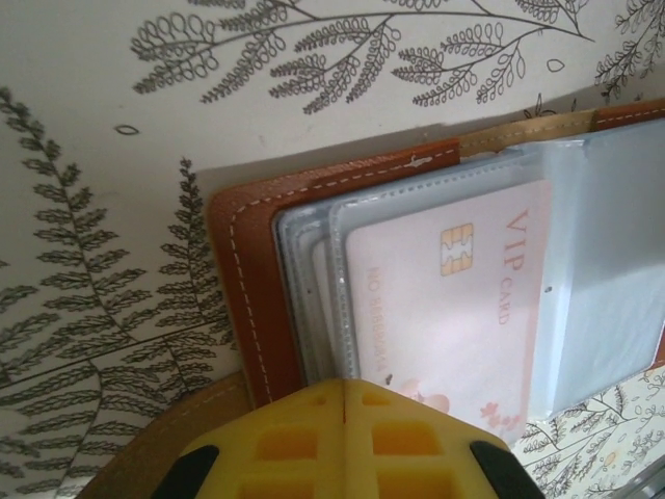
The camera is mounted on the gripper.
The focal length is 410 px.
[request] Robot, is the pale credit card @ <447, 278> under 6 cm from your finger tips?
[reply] Yes.
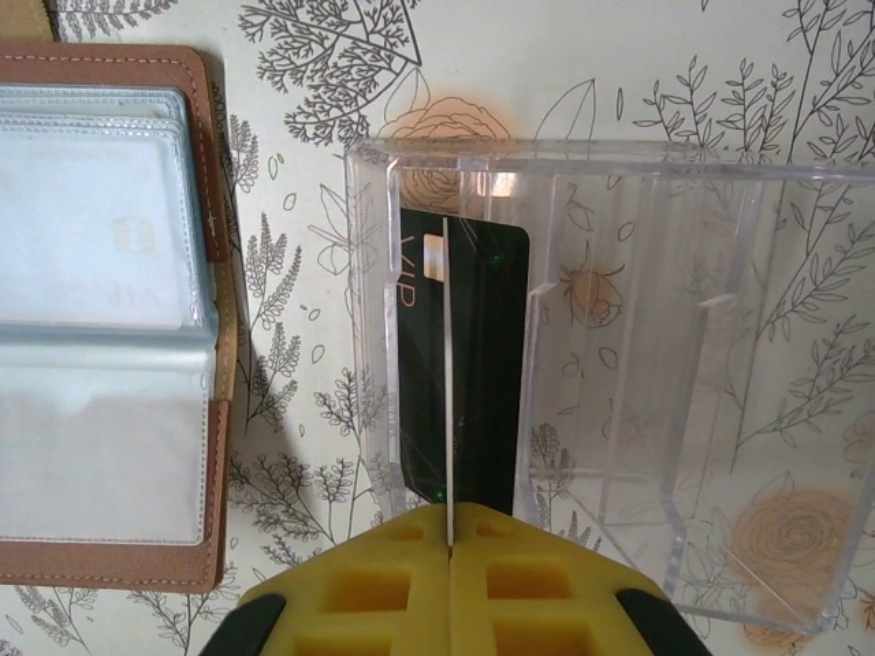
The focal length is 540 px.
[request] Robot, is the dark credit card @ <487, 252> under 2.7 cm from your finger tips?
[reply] No.
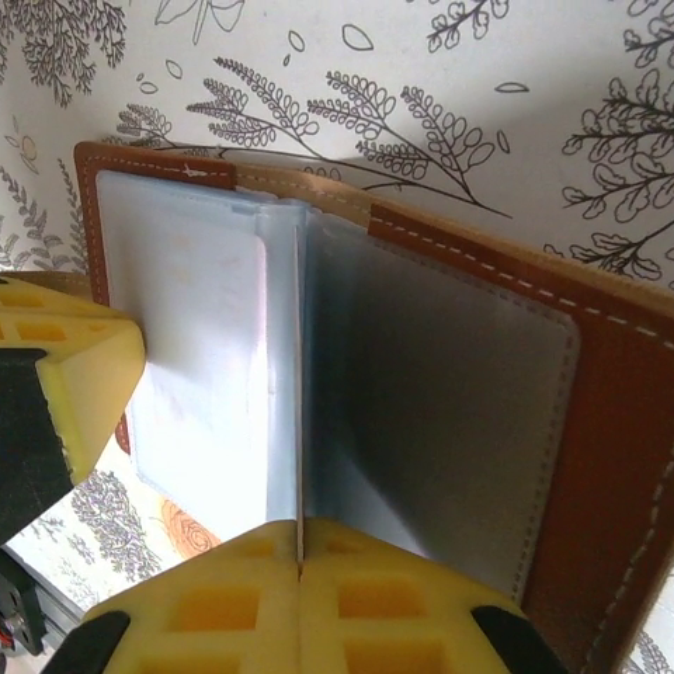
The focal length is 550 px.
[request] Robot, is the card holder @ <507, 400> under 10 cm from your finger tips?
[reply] Yes.
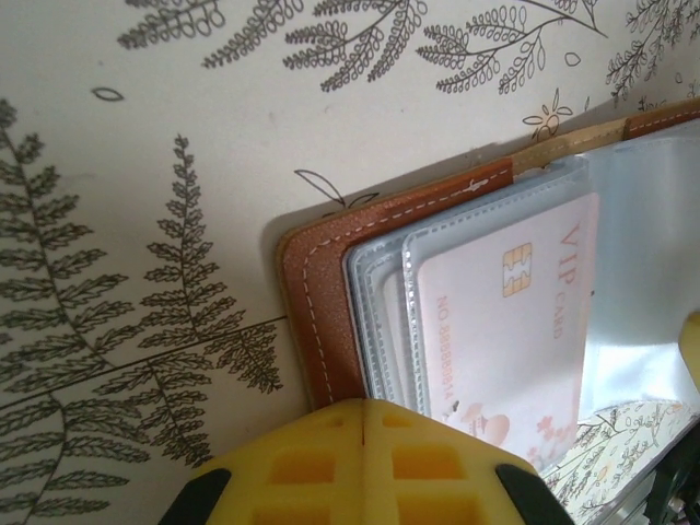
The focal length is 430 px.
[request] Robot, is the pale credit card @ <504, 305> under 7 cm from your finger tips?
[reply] Yes.
